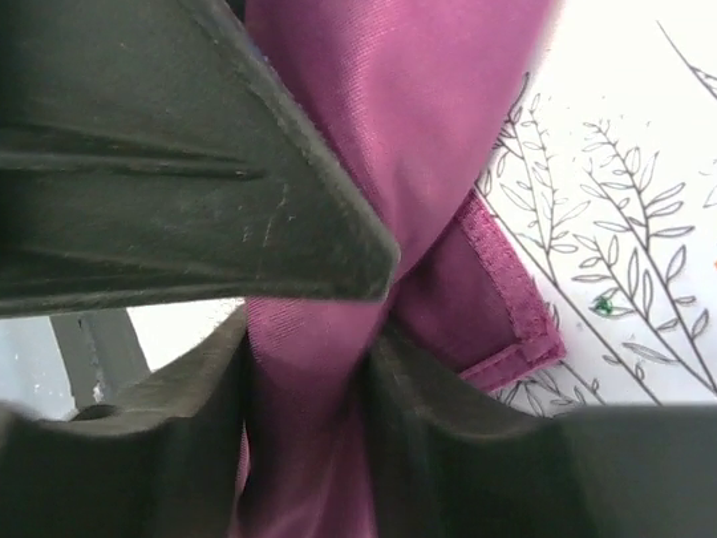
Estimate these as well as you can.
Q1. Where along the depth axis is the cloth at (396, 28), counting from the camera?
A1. 3.9 in

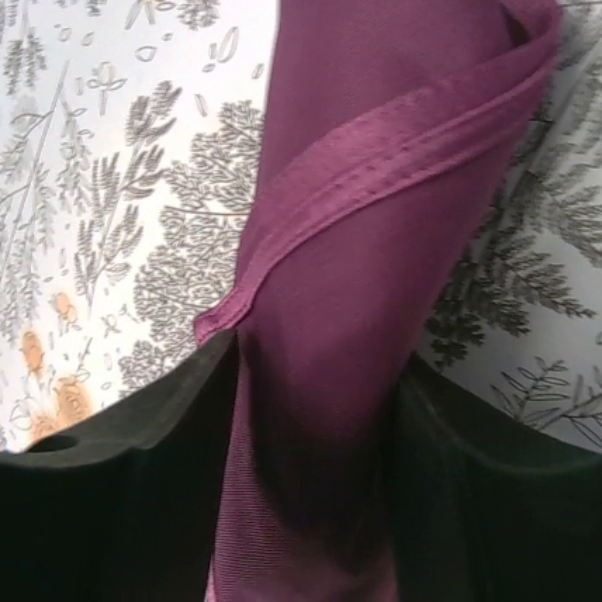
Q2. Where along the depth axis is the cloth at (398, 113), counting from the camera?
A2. 3.8 in

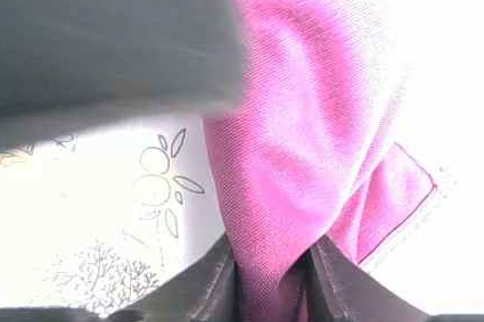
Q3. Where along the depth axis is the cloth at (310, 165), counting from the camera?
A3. 4.9 in

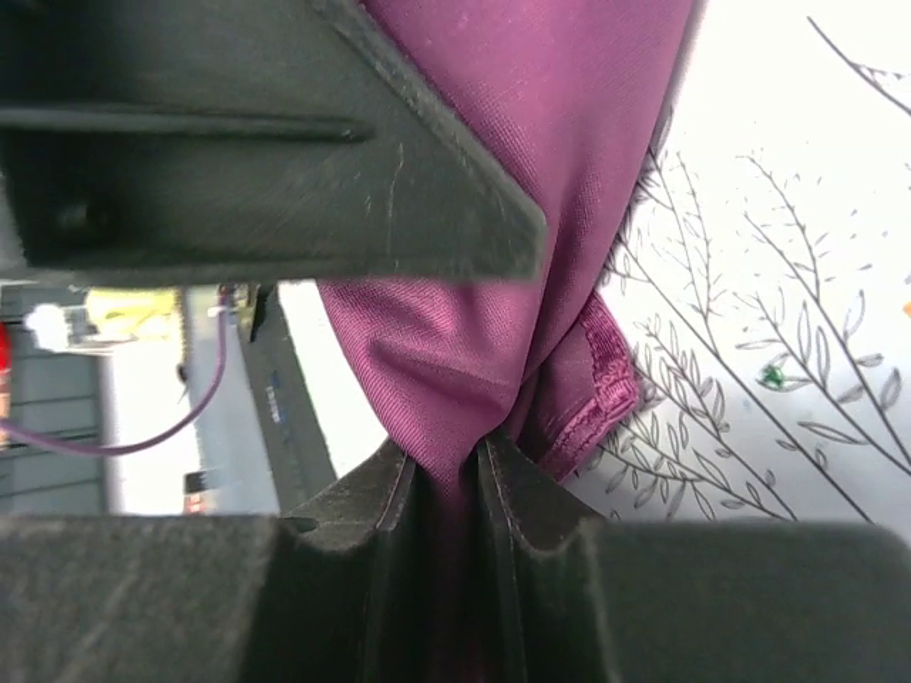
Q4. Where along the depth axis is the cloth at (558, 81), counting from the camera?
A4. 3.8 in

